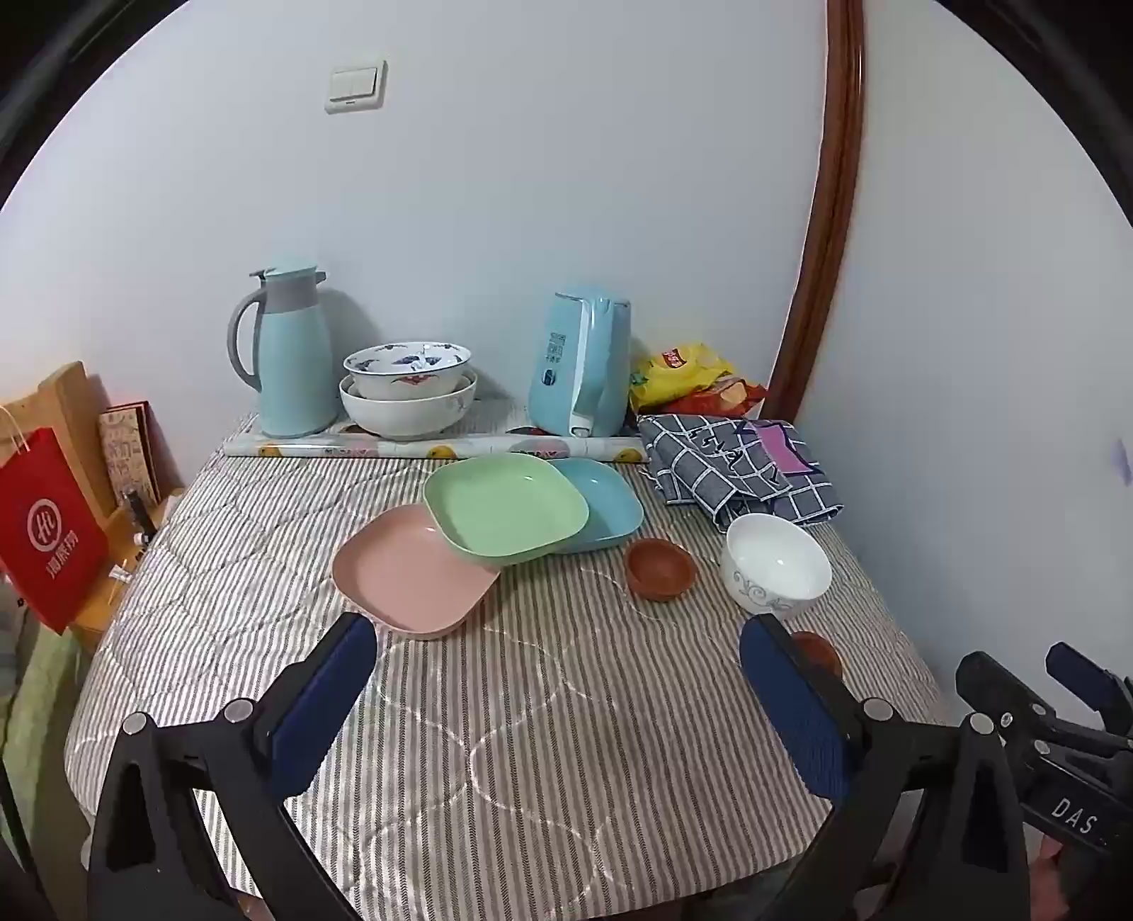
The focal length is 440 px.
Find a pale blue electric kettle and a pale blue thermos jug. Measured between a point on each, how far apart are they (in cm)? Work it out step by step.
Pale blue electric kettle: at (580, 385), depth: about 55.3 cm
Pale blue thermos jug: at (292, 375), depth: about 50.2 cm
Difference across the image: about 39.3 cm
Depth difference = 55.3 - 50.2 = 5.1 cm
Total distance = sqrt(difference across the image^2 + depth difference^2) = sqrt(39.3^2 + 5.1^2) = 39.6 cm
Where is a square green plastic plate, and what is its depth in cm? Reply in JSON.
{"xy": [505, 509], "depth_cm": 43.3}
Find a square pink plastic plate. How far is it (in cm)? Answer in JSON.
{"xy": [399, 567], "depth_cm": 39.1}
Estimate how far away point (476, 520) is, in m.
0.42
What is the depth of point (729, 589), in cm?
39.5
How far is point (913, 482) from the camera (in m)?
0.49
